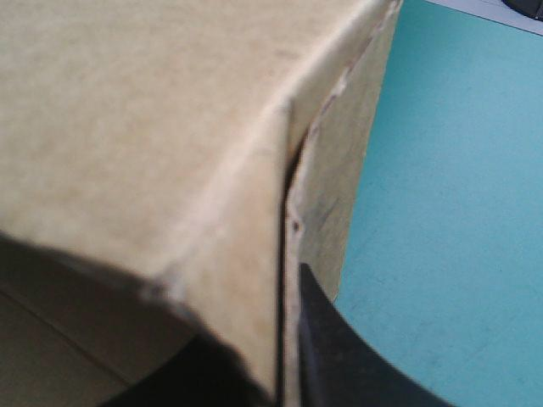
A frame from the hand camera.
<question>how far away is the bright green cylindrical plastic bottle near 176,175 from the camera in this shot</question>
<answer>Can't see any bright green cylindrical plastic bottle.</answer>
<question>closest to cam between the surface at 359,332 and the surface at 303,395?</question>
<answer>The surface at 303,395.</answer>
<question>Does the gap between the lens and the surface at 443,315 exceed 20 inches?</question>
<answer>No.</answer>
